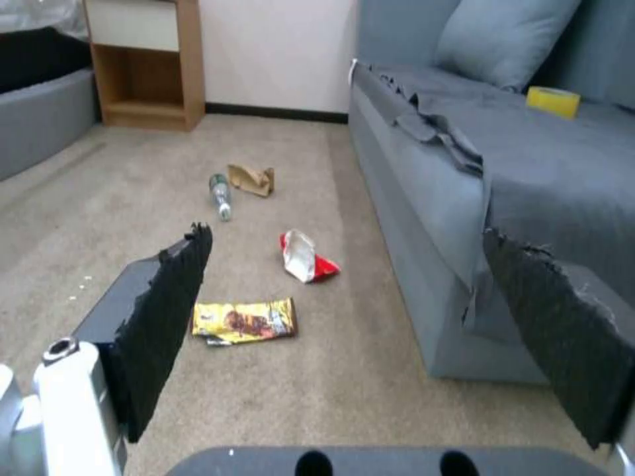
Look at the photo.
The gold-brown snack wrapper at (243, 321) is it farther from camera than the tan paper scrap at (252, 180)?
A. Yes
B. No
B
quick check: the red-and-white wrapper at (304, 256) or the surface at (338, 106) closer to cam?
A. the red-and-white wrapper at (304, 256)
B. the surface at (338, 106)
A
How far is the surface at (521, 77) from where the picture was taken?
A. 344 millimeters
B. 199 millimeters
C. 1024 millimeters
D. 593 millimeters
C
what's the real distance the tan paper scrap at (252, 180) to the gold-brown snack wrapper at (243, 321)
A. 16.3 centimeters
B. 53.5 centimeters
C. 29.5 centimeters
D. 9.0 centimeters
B
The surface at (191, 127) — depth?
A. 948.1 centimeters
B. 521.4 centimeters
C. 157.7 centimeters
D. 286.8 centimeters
C
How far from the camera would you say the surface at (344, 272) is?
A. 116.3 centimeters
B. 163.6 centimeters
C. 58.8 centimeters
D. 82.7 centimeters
D
